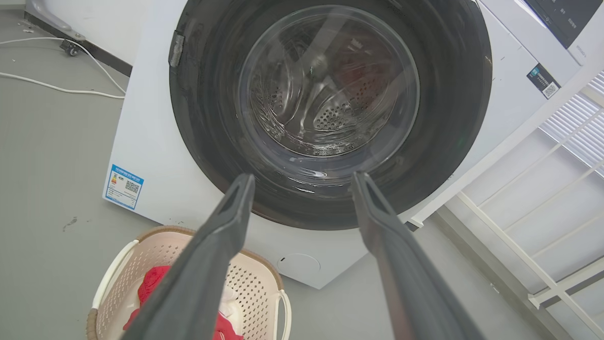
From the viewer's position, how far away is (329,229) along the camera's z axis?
0.517 m

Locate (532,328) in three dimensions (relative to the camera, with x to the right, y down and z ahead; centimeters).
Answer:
(132.7, 91.3, 132.7)

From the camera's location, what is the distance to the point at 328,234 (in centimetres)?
58.6

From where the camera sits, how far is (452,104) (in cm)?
37.0

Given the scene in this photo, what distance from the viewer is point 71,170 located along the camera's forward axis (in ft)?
1.985

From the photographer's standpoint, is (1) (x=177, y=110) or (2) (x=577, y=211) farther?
(2) (x=577, y=211)

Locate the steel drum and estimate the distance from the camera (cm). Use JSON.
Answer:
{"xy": [335, 119], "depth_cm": 47.4}

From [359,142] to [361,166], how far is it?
49 millimetres

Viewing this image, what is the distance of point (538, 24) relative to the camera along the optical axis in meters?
0.337

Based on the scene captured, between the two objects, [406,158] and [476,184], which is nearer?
[406,158]

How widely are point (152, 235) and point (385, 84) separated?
494 mm

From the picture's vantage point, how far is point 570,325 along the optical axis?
4.367ft

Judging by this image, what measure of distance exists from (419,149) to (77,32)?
4.101 feet

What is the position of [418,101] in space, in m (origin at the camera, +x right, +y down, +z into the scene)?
(0.187, -0.110, 0.390)

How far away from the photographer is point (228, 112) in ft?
1.390

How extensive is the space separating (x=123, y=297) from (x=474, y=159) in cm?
69.0

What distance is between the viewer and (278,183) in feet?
1.550

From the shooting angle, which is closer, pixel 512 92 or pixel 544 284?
pixel 512 92
